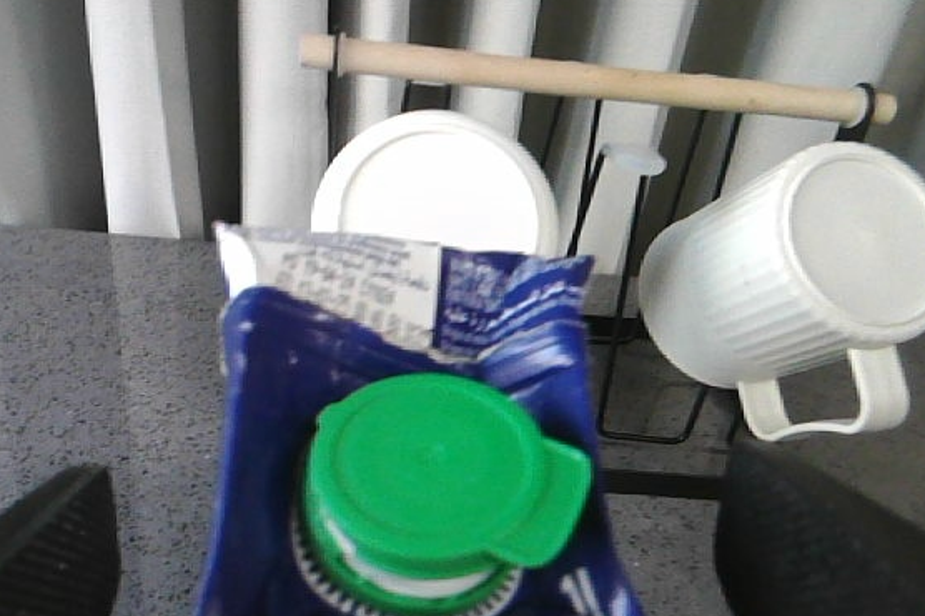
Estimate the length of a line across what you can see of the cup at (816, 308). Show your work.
True span ~ 9.7 cm
Edge pixels: (747, 186), (886, 429)
Span in the image = sqrt((886 - 747)**2 + (429 - 186)**2) = 280 px
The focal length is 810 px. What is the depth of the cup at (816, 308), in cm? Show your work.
Depth = focal length * true span / span in the image = 810 * 9.7 / 280 = 28.1 cm
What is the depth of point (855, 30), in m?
0.453
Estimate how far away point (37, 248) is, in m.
0.489
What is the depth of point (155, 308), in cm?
45.3
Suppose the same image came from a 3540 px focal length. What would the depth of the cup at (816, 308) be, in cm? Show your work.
Depth = focal length * true span / span in the image = 3540 * 9.7 / 280 = 122.6 cm
